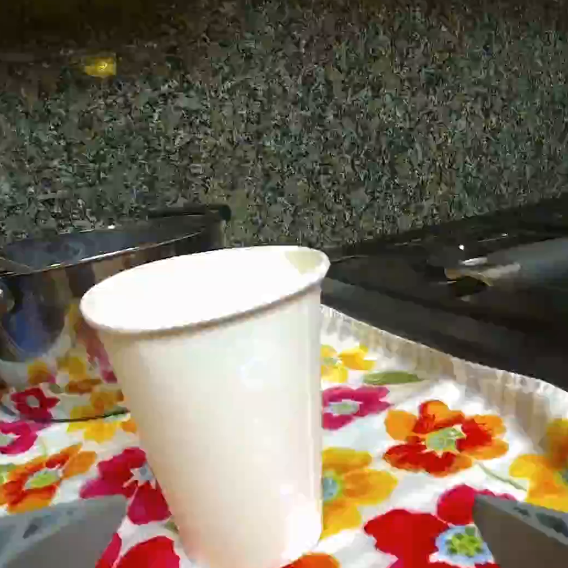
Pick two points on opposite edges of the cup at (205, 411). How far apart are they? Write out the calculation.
True span ≈ 12.3 cm
Edge pixels: (205, 252), (205, 566)
Apparent span = 566 − 252 = 314 px
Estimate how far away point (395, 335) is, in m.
0.37
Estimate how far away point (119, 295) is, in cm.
18.7
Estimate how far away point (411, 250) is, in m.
0.60
